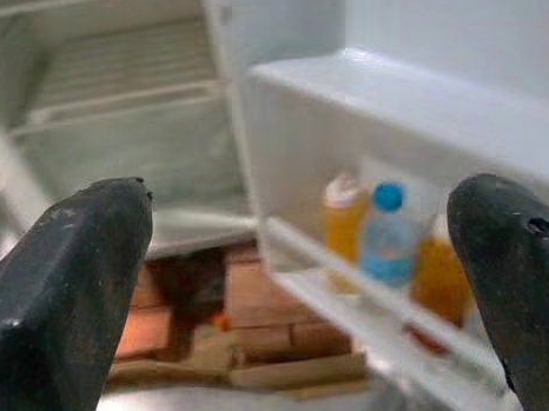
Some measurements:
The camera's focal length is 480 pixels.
Operator: Width across the white cap at (344, 189), please. (Unit: metres) Tell me briefly.
Robot: 0.042 m, roughly.
